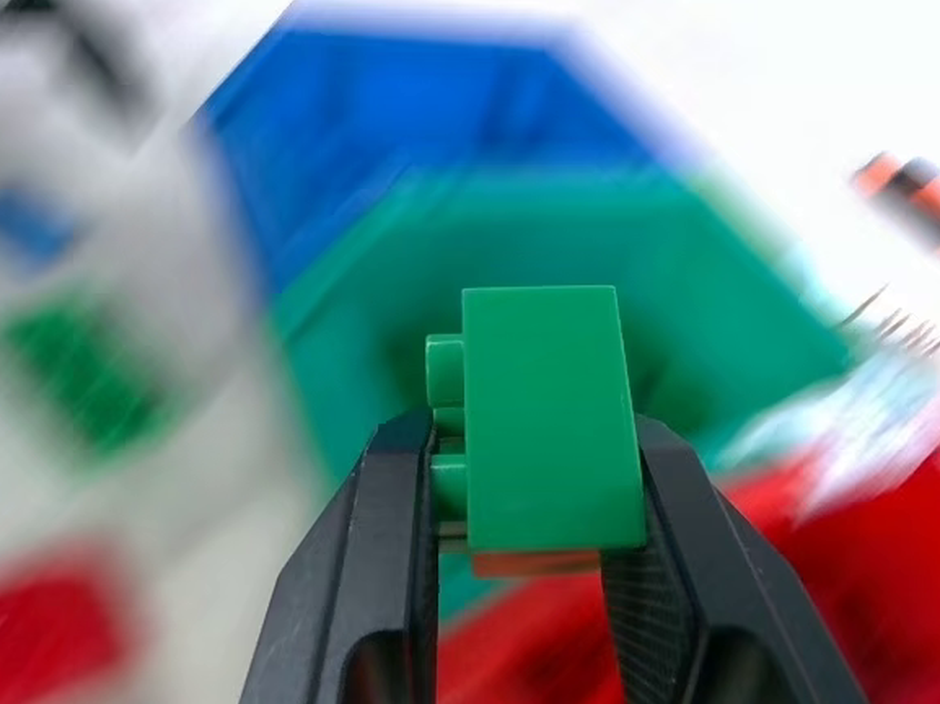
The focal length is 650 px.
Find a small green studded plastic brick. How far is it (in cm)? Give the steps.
Location: (553, 476)
Endpoints: (519, 289), (548, 550)
Apparent size = √((548 - 519)² + (550 - 289)²) = 263 px
True size ≈ 3.2 cm
Depth = focal length × true size / apparent size = 650 × 3.2 / 263 = 7.9 cm
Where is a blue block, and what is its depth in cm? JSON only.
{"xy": [333, 106], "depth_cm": 27.2}
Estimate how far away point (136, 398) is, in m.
0.20
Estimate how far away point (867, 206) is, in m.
0.44
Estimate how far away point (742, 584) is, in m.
0.06
